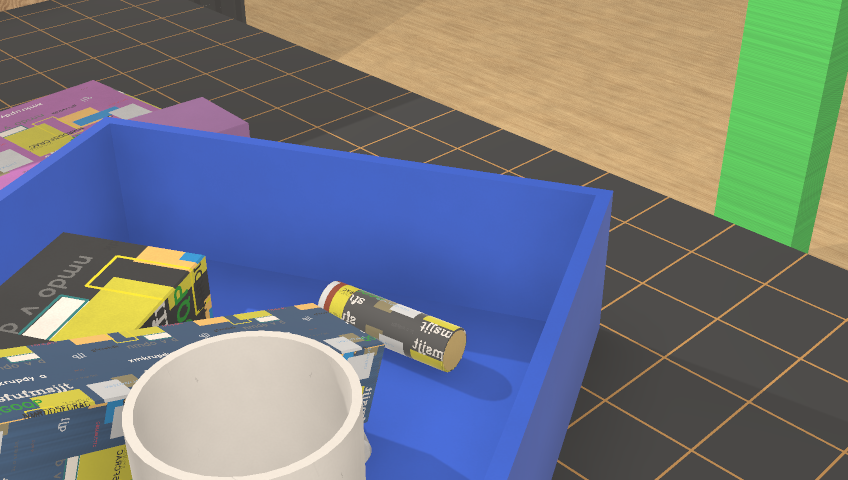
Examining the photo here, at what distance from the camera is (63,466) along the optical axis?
1.026 ft

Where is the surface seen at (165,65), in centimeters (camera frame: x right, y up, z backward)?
(-19.7, 13.3, -79.7)

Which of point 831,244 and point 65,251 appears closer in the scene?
point 65,251

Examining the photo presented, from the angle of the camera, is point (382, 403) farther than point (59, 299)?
Yes

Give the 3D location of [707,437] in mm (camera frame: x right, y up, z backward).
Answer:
(118, -82, -435)

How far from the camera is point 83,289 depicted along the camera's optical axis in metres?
0.401

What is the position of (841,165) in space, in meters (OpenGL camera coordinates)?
(0.906, 0.162, -2.265)

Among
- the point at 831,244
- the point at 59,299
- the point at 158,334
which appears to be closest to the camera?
the point at 158,334

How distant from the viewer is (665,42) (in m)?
2.918

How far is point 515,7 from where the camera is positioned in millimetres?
3182

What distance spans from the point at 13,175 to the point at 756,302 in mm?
402

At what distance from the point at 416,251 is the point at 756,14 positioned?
1.272m

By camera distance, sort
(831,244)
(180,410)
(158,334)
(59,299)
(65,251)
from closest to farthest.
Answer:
1. (180,410)
2. (158,334)
3. (59,299)
4. (65,251)
5. (831,244)

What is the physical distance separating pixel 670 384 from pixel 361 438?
0.204 metres

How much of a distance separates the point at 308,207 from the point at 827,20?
1.246 metres

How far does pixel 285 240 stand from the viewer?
0.528m

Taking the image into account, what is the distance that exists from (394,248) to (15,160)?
238 millimetres

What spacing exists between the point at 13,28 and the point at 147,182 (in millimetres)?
413

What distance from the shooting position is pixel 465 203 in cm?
48.4

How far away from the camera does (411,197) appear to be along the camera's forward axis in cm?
49.1

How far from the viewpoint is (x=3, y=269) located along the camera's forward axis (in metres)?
0.466

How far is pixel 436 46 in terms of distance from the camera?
2896 millimetres

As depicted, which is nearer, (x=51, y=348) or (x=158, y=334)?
(x=51, y=348)
